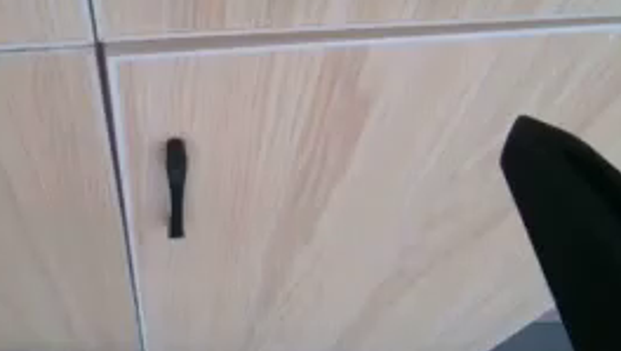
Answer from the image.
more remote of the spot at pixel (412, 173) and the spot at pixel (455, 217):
the spot at pixel (455, 217)
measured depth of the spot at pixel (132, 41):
37.2 centimeters
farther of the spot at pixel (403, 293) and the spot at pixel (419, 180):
the spot at pixel (403, 293)
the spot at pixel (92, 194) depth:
51.8 centimeters
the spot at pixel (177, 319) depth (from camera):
81.7 centimeters
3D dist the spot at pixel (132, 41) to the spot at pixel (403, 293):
51.3 centimeters
